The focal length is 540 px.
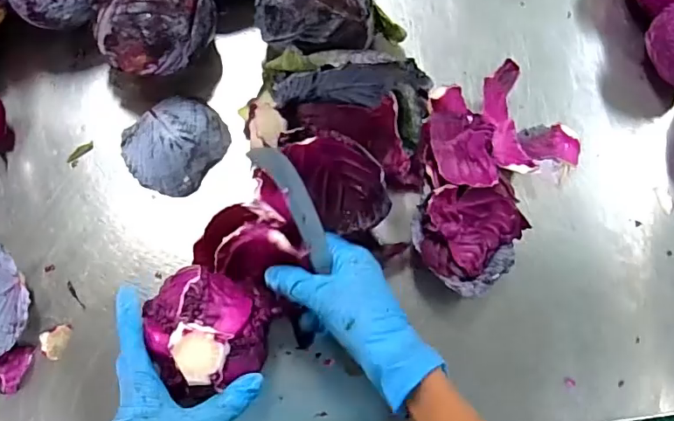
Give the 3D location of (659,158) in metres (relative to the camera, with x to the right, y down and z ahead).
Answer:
(0.406, -0.081, 0.585)

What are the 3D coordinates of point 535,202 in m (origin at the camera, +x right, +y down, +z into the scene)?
(0.207, -0.014, 0.534)

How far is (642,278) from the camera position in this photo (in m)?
0.536

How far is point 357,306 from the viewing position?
15.14 inches

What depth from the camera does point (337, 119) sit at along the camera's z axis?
494 millimetres

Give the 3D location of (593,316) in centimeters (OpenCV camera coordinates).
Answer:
(27.7, 9.9, 51.7)

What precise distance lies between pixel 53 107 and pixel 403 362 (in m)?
0.431

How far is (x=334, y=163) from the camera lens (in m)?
0.455

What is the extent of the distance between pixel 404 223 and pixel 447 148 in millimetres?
85

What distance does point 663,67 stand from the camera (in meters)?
0.562

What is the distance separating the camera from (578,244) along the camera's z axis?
20.93 inches

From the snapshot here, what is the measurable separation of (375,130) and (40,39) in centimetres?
39.4

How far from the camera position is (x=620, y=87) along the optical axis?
0.592 metres

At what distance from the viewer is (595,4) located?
61.9cm

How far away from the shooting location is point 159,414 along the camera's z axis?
1.135 ft
